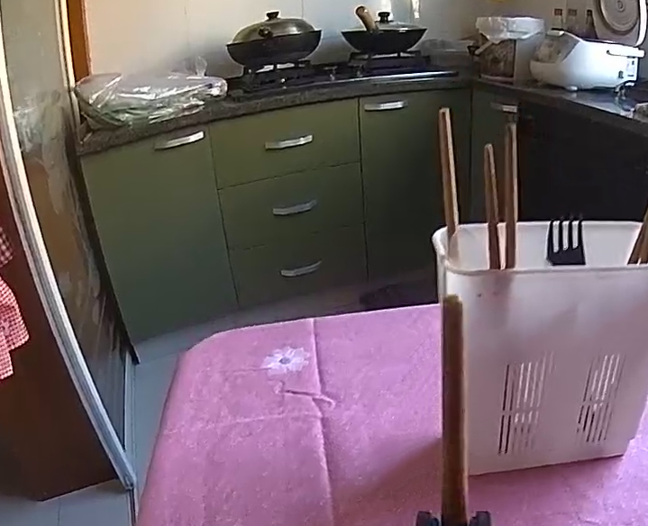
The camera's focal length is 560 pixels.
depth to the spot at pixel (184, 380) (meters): 0.49
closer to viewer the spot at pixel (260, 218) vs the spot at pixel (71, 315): spot at pixel (71, 315)
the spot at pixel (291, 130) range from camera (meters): 1.71
